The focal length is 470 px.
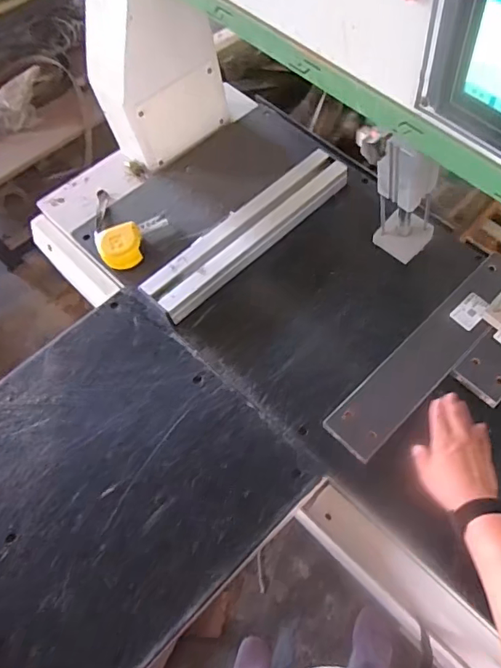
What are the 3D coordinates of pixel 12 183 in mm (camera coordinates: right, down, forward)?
(-817, -524, 1967)

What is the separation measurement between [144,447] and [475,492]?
0.448m

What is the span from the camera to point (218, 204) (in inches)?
36.76

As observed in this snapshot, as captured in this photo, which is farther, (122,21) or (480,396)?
(122,21)

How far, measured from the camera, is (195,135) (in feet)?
3.174

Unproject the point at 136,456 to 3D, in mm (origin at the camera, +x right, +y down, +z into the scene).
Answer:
(-149, 177, 691)

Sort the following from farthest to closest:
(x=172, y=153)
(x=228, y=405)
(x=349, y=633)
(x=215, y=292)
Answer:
(x=349, y=633), (x=172, y=153), (x=215, y=292), (x=228, y=405)

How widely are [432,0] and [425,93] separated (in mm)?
78

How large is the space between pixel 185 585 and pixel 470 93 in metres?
0.626

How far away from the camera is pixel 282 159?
3.148 ft

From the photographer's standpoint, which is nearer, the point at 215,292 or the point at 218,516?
the point at 218,516

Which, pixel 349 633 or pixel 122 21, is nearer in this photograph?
pixel 122 21

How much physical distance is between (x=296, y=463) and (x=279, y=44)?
0.525 meters

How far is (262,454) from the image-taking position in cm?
65.8

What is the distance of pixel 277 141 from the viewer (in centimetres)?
96.2

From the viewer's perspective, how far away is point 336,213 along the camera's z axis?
845mm

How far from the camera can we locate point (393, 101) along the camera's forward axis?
501 millimetres

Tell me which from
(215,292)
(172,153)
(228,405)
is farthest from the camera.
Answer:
(172,153)

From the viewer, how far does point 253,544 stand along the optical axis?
1.992ft

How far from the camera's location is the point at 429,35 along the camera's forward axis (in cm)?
42.0

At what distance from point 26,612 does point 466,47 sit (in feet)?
2.542

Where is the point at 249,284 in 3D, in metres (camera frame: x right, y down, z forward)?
(0.010, -0.077, 0.813)

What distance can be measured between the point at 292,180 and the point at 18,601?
73.9cm
